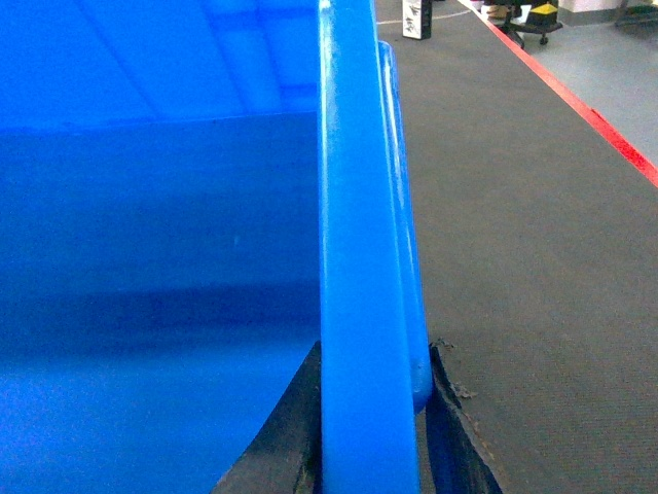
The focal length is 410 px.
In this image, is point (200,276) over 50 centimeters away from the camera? No.
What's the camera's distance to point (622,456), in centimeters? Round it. About 30 centimeters.
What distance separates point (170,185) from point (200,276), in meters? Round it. Roughly 0.07 meters in a straight line.
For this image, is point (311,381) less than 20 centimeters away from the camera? Yes.
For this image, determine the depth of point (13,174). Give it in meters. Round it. Close to 0.29 meters.
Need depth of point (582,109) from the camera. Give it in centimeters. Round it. About 72 centimeters from the camera.
